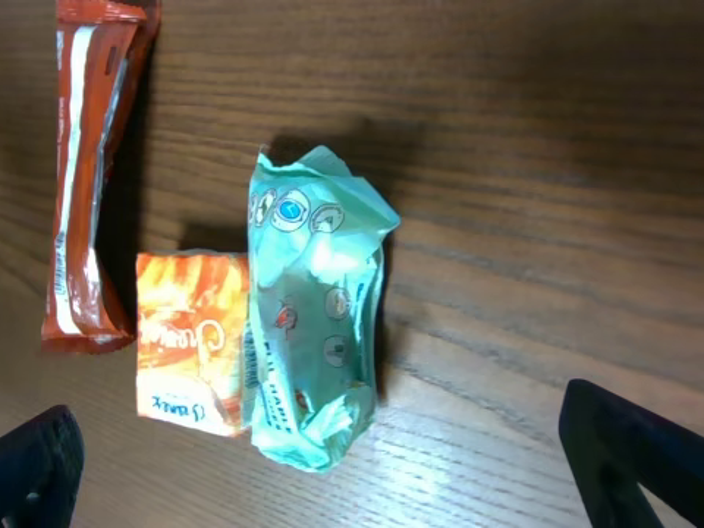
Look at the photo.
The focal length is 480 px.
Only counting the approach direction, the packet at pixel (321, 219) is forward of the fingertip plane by 0.065 meters.
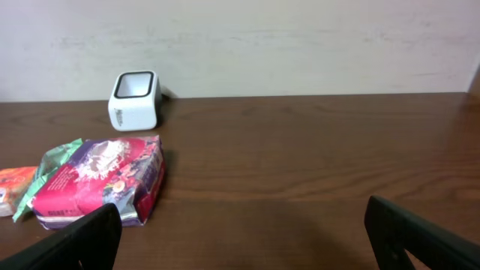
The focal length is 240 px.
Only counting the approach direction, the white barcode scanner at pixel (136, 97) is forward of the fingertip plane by 0.378 meters.
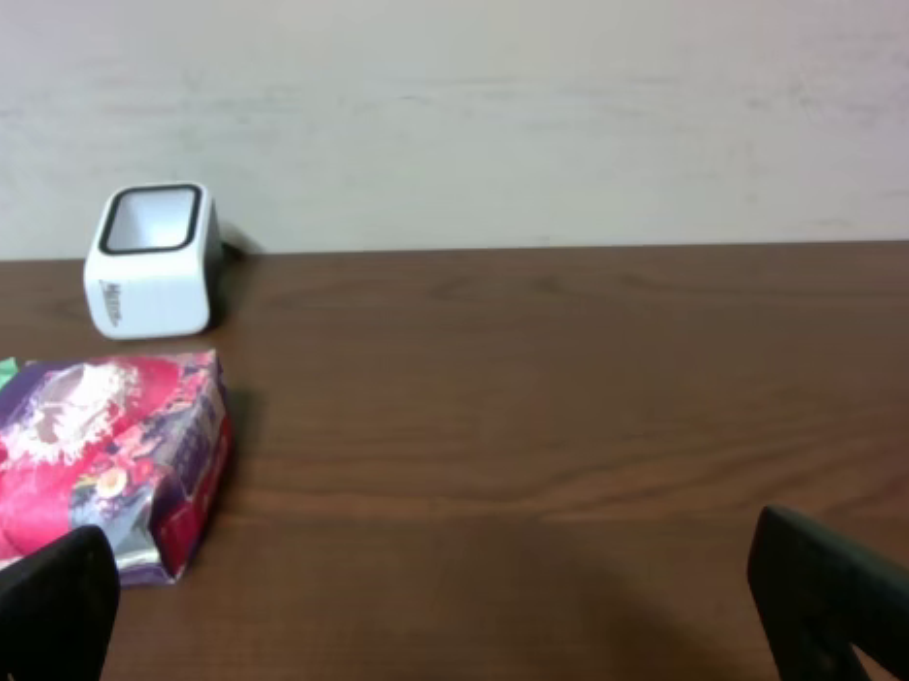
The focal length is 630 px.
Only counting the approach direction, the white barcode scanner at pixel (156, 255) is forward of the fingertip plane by 0.375 meters.
